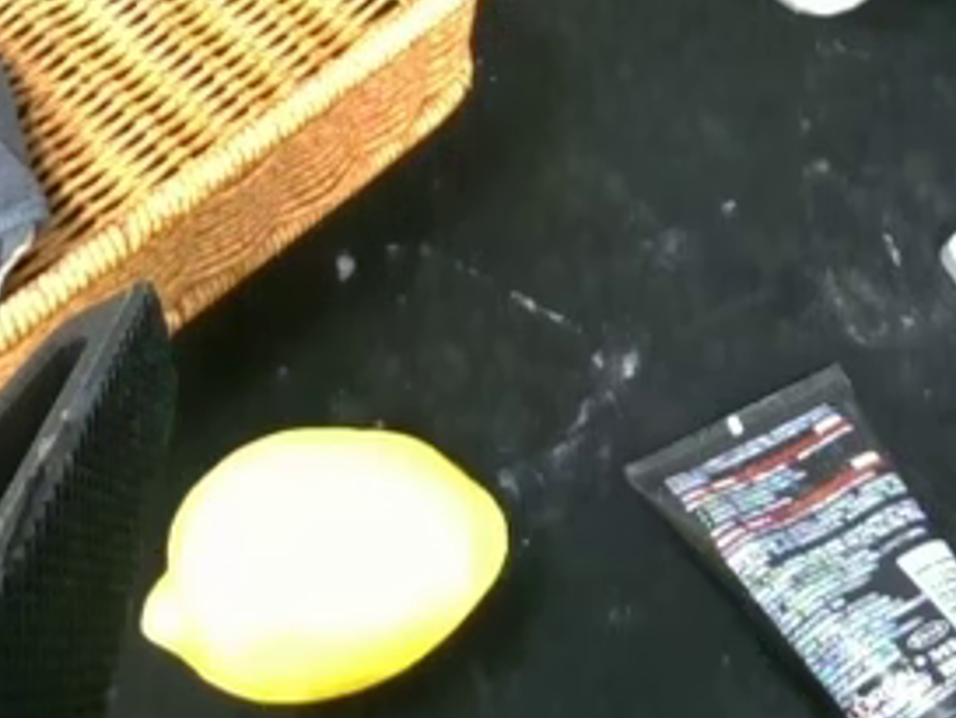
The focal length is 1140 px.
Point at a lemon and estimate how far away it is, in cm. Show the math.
Pixel: (334, 537)
Edge pixels: (231, 693), (411, 438)
Apparent size = sqrt((411 - 231)^2 + (693 - 438)^2) = 312 px
Real size ≈ 7.2 cm
Depth = focal length * real size / apparent size = 1140 * 7.2 / 312 = 26.3 cm
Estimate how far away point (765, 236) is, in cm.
36.7
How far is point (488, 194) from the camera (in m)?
0.36
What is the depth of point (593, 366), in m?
0.34
